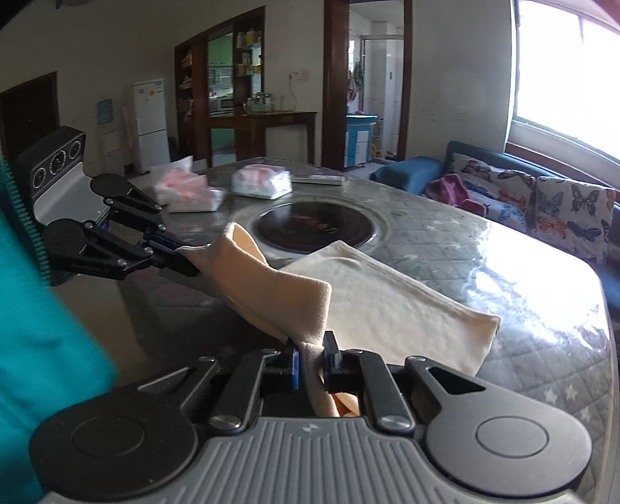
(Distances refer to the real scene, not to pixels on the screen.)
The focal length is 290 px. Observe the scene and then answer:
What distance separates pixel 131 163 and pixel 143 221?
205.47 inches

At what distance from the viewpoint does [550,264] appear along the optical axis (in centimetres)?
46.4

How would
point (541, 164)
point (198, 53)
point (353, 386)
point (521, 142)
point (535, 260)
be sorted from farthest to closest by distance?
point (198, 53), point (521, 142), point (541, 164), point (535, 260), point (353, 386)

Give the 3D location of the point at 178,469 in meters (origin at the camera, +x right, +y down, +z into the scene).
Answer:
(-0.025, 0.039, 0.041)

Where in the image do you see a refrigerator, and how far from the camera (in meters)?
[149, 120], 3.675 meters

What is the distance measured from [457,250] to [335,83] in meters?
2.558

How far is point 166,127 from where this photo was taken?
397.9 centimetres

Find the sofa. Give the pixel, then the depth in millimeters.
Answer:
(494, 164), 1621 millimeters

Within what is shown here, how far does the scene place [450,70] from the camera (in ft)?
5.272

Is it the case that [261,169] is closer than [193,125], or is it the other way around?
[261,169]

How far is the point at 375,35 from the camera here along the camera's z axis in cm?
331.5

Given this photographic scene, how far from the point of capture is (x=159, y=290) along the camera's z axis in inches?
15.59

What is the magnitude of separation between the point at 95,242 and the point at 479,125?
2305 millimetres

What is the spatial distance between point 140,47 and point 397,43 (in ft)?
14.050

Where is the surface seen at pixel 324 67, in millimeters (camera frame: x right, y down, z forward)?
(147, -1897, 2278)

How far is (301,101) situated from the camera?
263.2 centimetres

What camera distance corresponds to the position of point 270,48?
8.270 ft

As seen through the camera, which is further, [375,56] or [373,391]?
[375,56]

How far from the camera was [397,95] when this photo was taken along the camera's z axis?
4101 millimetres
